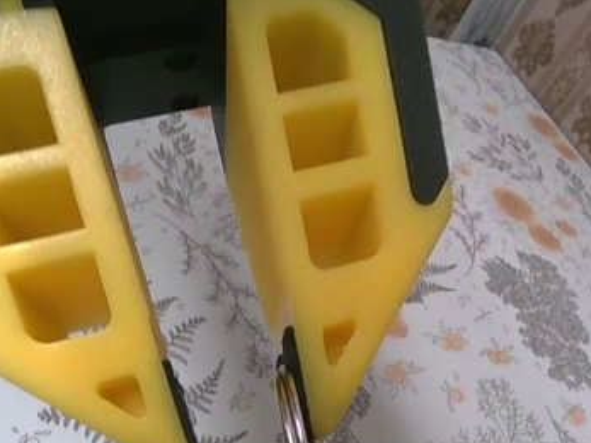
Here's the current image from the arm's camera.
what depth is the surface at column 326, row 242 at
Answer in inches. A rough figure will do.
4

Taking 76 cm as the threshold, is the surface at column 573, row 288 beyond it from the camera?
no

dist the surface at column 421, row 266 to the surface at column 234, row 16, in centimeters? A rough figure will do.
4

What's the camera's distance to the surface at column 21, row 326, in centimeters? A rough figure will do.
8

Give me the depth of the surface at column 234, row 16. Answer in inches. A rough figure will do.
4

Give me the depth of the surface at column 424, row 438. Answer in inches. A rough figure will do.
15

